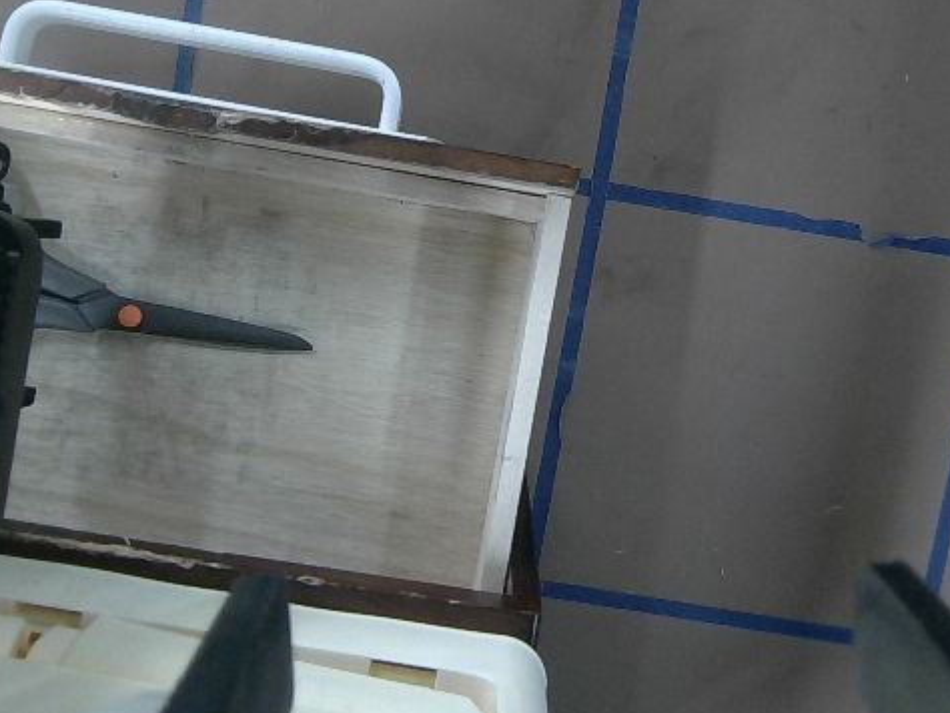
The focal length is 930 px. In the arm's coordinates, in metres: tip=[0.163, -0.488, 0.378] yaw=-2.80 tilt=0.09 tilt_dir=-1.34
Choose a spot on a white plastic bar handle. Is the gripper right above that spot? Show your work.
White plastic bar handle: at (33, 17)
Spot straight below the gripper: (527, 383)
Gap right in the picture ≈ -0.198 m
Gap up in the picture ≈ 0.154 m
Picture right, in the arm's axes = (cos(yaw), sin(yaw)) = (cos(-2.80), sin(-2.80)) = (-0.942, -0.335)
Picture up, in the arm's axes = (-sin(yaw), cos(yaw)) = (0.335, -0.942)
Move = gap right × picture right + gap up × picture up = -0.198 × (-0.942, -0.335) + 0.154 × (0.335, -0.942) = (0.238, -0.079) m
Target = tip + move = (0.163, -0.488) + (0.238, -0.079) = (0.401, -0.567) m
Distance to move = √(0.238² + (-0.079)²) = 0.251 m
Lined up (within 0.02 m)? 0.251 ≥ 0.02, so no
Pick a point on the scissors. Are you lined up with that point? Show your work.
Scissors: at (77, 305)
Spot straight below the gripper: (527, 383)
Gap right in the picture ≈ -0.195 m
Gap up in the picture ≈ 0.034 m
Picture right, in the arm's axes = (cos(yaw), sin(yaw)) = (cos(-2.80), sin(-2.80)) = (-0.942, -0.335)
Picture up, in the arm's axes = (-sin(yaw), cos(yaw)) = (0.335, -0.942)
Move = gap right × picture right + gap up × picture up = -0.195 × (-0.942, -0.335) + 0.034 × (0.335, -0.942) = (0.195, 0.033) m
Target = tip + move = (0.163, -0.488) + (0.195, 0.033) = (0.358, -0.455) m
Distance to move = √(0.195² + 0.033²) = 0.198 m
Lined up (within 0.02 m)? 0.198 ≥ 0.02, so no
